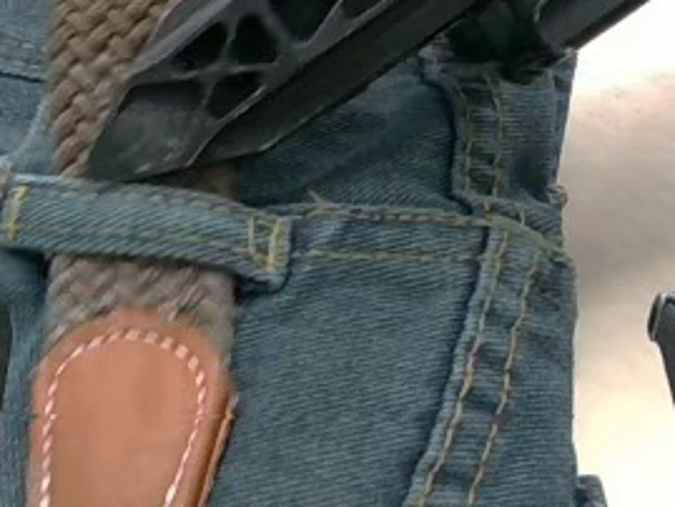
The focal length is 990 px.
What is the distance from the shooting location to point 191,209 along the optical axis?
16.8cm

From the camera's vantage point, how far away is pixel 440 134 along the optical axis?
0.646ft

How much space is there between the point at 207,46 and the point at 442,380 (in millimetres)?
68

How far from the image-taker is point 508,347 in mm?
173

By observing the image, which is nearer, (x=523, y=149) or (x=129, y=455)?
(x=129, y=455)

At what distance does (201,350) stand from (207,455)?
0.018 metres

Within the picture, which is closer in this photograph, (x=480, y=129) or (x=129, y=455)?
(x=129, y=455)

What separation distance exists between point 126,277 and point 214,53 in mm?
40

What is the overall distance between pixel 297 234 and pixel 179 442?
49mm

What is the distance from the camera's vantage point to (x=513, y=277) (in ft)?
0.595

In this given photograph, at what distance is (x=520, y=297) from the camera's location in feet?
0.590

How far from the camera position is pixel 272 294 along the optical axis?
175 millimetres

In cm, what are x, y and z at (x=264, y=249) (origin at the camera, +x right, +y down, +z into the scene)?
(-1.3, -0.1, 17.2)

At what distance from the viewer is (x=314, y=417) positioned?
0.161 m

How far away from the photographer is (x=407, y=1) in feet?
0.549

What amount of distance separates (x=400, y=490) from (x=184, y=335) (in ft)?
0.138

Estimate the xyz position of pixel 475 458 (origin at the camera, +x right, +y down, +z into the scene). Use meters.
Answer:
(0.022, 0.033, 0.159)

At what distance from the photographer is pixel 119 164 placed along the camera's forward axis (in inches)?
6.76

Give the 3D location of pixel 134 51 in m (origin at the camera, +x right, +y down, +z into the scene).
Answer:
(-0.039, -0.039, 0.189)

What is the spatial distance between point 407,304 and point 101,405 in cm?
5.7
